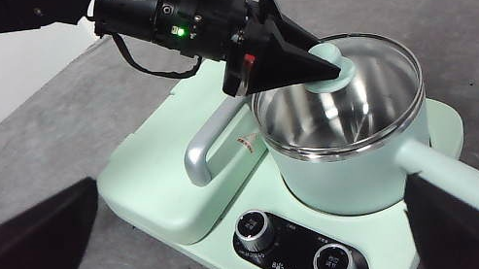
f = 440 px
**Question:** Not the length, the width: how wide is the knob at pixel (x=255, y=229)?
**Answer:** 3.3 centimeters.

**Question:** Estimate how far from the lens the knob at pixel (x=255, y=229) is.
**Answer:** 40.3 centimeters.

**Question:** Depth estimate for the lid at pixel (x=297, y=132), please.
**Answer:** 39.6 centimeters.

